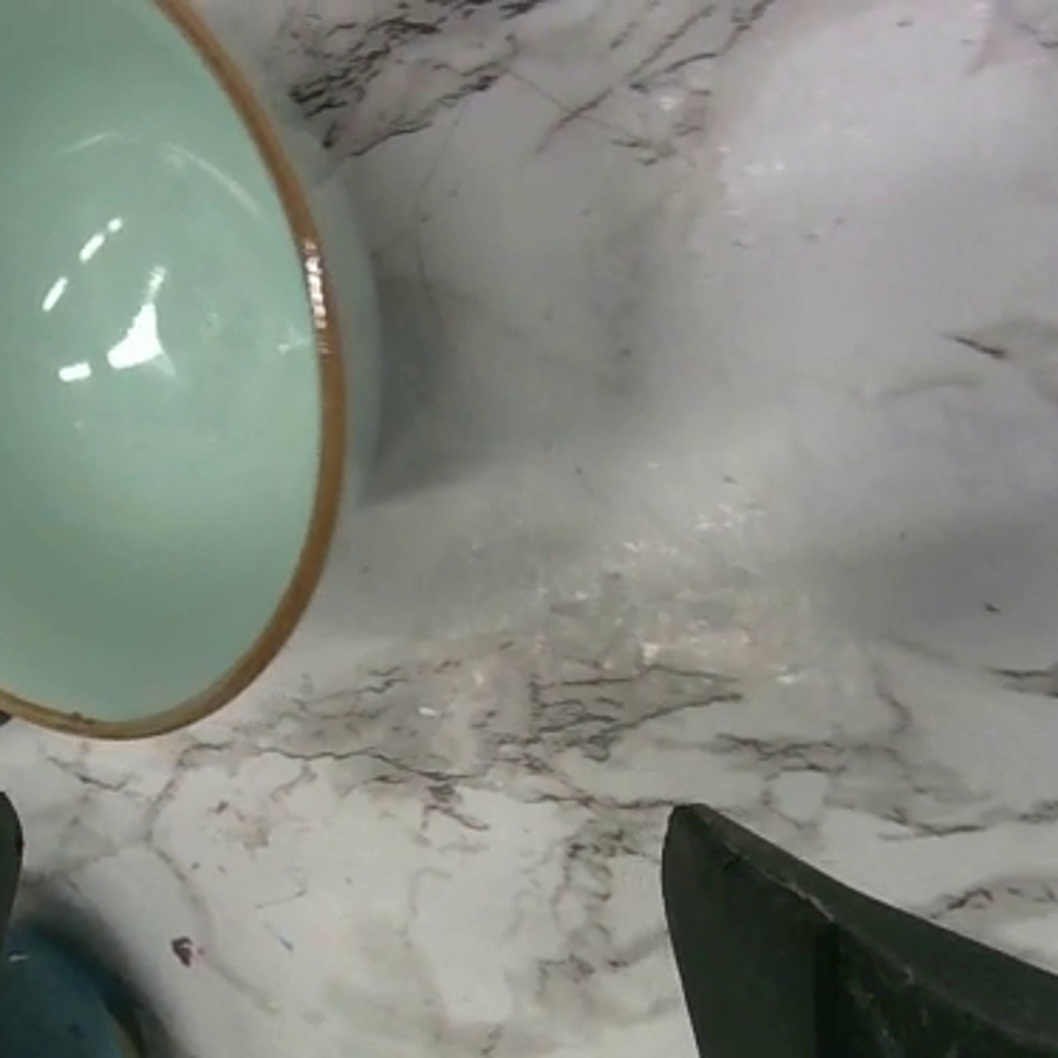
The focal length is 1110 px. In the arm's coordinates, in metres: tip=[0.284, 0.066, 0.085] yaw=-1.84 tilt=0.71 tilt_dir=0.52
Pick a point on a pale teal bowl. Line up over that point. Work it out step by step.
Pale teal bowl: pixel (57, 270)
Going straight down, the gripper lands at: (552, 659)
Offset right in the image: about -0.097 m
Offset up in the image: about 0.069 m
Image right, in the arm's axes = (cos(yaw), sin(yaw)) = (cos(-1.84), sin(-1.84)) = (-0.266, -0.964)
Image up, in the arm's axes = (-sin(yaw), cos(yaw)) = (0.964, -0.266)
Move = offset right * image right + offset up * image up = -0.097 * (-0.266, -0.964) + 0.069 * (0.964, -0.266) = (0.092, 0.075) m
Target = tip + move = (0.284, 0.066) + (0.092, 0.075) = (0.376, 0.141) m
Length of the move = sqrt(0.092^2 + 0.075^2) = 0.119 m
Lined up to begin with (within 0.02 m)? 0.119 >= 0.02, so no
